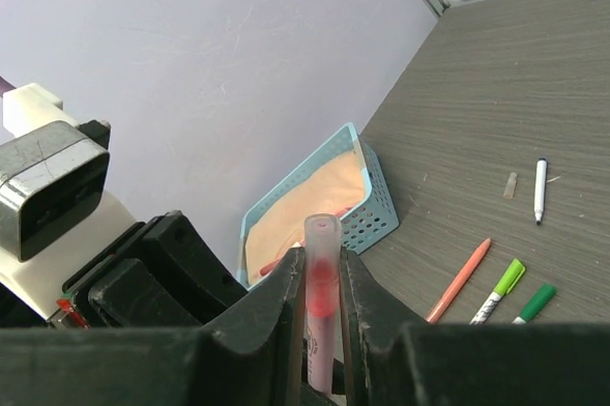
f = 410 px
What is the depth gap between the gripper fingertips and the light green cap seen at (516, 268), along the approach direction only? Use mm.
135 millimeters
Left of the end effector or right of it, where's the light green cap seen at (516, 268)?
right
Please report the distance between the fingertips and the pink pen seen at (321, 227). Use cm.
1.3 centimeters
